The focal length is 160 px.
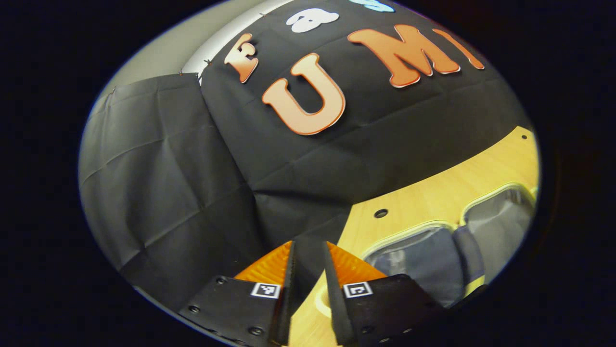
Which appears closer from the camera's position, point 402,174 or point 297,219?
point 402,174

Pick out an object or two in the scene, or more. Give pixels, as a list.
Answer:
- pale handle (321, 303)

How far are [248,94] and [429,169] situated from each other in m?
0.887

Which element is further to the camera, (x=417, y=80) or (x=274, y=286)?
(x=417, y=80)

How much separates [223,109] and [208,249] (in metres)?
0.766

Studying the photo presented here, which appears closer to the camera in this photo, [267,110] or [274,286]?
[274,286]

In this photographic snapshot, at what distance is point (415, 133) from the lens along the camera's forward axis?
0.463m

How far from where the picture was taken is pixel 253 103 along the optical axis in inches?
23.81

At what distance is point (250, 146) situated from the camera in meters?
0.697

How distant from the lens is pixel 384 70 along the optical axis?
0.370 metres

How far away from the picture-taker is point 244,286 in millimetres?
60

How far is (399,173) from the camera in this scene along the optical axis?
0.545m

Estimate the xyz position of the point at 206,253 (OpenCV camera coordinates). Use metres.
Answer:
(-0.405, 0.350, 0.444)

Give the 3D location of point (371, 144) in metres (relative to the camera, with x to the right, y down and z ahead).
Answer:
(0.247, -0.140, 0.542)

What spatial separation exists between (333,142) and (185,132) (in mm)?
702

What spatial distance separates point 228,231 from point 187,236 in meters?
0.191

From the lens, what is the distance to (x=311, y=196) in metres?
0.706

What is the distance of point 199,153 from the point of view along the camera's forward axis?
590 millimetres
